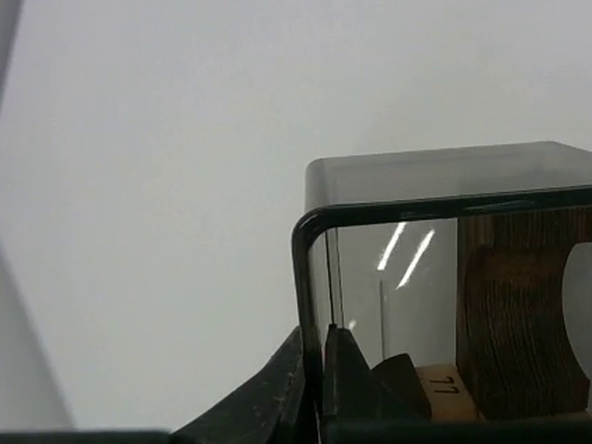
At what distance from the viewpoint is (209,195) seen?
34.1 cm

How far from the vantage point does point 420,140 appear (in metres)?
0.224

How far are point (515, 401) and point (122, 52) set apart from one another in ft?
1.157

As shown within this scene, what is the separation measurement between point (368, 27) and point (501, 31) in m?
0.063

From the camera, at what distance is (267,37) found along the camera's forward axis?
28.9cm

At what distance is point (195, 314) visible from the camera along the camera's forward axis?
0.367 m

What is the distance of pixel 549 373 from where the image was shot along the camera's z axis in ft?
0.503

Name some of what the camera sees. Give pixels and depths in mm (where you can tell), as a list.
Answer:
- dark brown wooden block [518, 310]
- light tan block [448, 391]
- translucent grey bin [497, 200]: 111 mm

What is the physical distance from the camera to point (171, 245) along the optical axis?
14.99 inches

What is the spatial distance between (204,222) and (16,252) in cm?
38.5

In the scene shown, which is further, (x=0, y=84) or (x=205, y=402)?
(x=0, y=84)

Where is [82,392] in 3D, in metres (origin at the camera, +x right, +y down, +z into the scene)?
(-0.207, 0.167, 0.540)

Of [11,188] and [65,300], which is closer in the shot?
[65,300]

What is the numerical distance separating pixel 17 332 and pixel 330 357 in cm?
66.8

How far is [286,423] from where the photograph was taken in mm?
78

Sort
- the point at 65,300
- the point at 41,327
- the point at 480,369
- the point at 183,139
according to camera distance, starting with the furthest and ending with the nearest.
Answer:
the point at 41,327, the point at 65,300, the point at 183,139, the point at 480,369

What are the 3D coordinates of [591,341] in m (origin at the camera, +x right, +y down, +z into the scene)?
(0.086, 0.035, 0.151)

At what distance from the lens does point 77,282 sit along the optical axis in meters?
0.512
